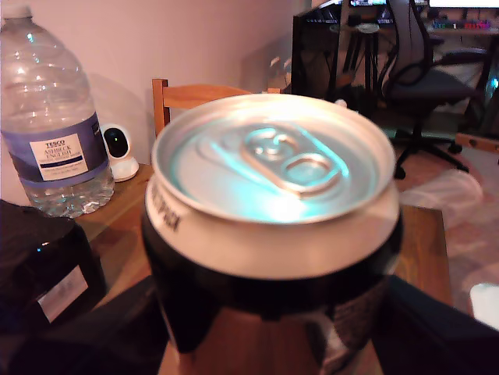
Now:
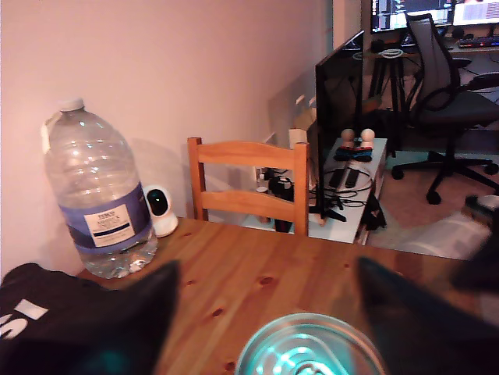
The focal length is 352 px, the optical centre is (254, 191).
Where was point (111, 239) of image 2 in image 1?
[61, 172]
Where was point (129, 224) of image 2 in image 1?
[82, 158]
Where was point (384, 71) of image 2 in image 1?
[359, 47]
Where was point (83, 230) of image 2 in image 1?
[29, 160]
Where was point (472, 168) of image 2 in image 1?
[437, 146]
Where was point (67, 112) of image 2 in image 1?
[11, 19]
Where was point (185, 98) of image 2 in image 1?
[151, 38]
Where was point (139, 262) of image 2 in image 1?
[93, 204]
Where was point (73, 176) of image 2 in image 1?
[17, 94]
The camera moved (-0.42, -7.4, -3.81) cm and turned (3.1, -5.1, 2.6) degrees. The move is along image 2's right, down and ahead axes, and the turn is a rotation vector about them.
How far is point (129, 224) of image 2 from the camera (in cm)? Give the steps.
Match in image 1: (82, 158)
Lens distortion: small
With the camera's turn undone = (82, 158) rotated by (-3.1, 5.1, -2.6) degrees = (119, 185)
Disparity in y = 185 − 224 = -39 px
Pixels from centre = 185 − 191 = -6 px
Depth = (focal length × move down − pixels from centre × move ahead) / disparity = (352 × (-7.4) − (-6) × (-3.81)) / (-39) = (-2604.8 − 22.86) / (-39) = -2627.66 / (-39) = 67.4 cm
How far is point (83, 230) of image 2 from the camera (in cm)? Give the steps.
Match in image 1: (29, 160)
Lens distortion: small
With the camera's turn undone = (29, 160) rotated by (-3.1, 5.1, -2.6) degrees = (71, 189)
Disparity in y = 189 − 230 = -41 px
Pixels from centre = 189 − 191 = -2 px
Depth = (focal length × move down − pixels from centre × move ahead) / disparity = (352 × (-7.4) − (-2) × (-3.81)) / (-41) = (-2604.8 − 7.62) / (-41) = -2612.42 / (-41) = 63.7 cm
